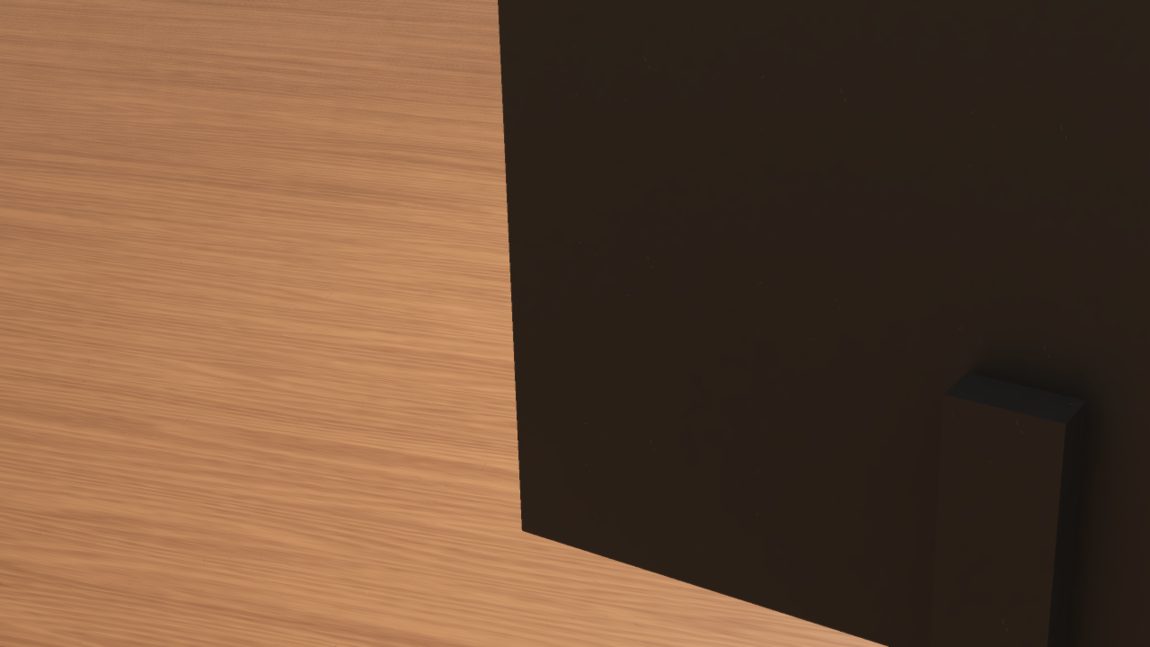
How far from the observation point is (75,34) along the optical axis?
7.884 feet

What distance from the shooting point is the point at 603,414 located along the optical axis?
1.018m

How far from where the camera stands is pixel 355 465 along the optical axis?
141.2 centimetres

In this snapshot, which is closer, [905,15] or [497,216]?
[905,15]

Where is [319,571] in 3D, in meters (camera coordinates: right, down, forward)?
(-0.163, 0.158, 1.285)

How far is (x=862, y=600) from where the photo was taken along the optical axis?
970 millimetres

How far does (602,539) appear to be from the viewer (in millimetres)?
1050

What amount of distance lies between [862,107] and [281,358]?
79.4 cm

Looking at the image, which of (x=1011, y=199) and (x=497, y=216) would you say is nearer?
(x=1011, y=199)

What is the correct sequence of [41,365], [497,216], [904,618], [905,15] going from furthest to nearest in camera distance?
[497,216], [41,365], [904,618], [905,15]

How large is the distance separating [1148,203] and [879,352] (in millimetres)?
149

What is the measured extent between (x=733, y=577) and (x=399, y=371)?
58.4 centimetres

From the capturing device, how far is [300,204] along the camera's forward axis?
6.146 ft

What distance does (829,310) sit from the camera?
0.919 metres

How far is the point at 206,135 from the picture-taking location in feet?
6.753

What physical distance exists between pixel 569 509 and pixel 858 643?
0.239 metres

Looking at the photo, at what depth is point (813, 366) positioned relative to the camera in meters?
0.935

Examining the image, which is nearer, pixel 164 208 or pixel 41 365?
pixel 41 365

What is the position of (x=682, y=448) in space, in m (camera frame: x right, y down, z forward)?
(0.053, 0.062, 0.997)

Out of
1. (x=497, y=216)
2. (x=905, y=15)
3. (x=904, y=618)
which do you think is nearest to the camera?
(x=905, y=15)

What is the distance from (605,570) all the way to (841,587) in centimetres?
32.3

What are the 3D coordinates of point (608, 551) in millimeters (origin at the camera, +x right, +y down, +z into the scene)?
(18, 119, 1050)

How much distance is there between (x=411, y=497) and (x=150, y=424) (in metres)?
0.231
